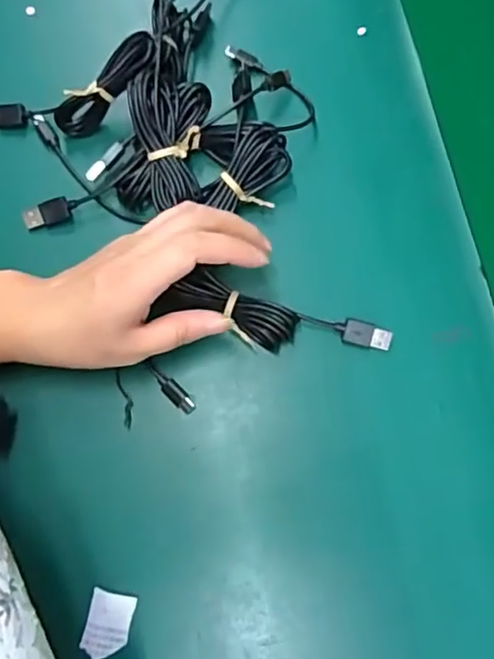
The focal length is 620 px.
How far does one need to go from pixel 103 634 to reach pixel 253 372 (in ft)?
0.55

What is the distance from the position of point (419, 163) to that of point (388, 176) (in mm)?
22

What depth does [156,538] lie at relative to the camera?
1.232 feet

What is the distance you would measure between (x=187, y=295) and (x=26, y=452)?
0.14 meters

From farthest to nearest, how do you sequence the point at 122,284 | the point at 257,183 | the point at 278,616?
the point at 257,183, the point at 278,616, the point at 122,284

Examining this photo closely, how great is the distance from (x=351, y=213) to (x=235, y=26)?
0.17 meters

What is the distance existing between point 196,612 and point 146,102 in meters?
0.30

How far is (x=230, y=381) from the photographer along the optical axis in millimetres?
386

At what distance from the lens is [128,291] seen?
32.1 cm

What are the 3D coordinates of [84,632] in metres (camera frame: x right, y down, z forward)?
(-0.090, 0.167, 0.351)

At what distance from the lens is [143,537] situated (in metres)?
0.38

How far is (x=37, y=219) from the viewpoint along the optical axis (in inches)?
15.99

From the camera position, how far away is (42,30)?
1.474 feet

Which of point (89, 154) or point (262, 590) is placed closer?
point (262, 590)

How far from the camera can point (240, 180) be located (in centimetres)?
39.4

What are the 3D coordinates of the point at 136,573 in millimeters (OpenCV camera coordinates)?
(-64, 142, 369)

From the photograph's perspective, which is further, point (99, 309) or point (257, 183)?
point (257, 183)

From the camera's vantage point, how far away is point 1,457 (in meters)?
0.38

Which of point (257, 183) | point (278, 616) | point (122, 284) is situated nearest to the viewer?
point (122, 284)

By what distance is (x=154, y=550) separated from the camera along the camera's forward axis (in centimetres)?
37.4

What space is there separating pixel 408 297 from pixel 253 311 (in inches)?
4.12

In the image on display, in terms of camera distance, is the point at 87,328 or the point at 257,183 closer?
the point at 87,328

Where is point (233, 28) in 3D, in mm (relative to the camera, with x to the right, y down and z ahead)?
(-10, -227, 459)
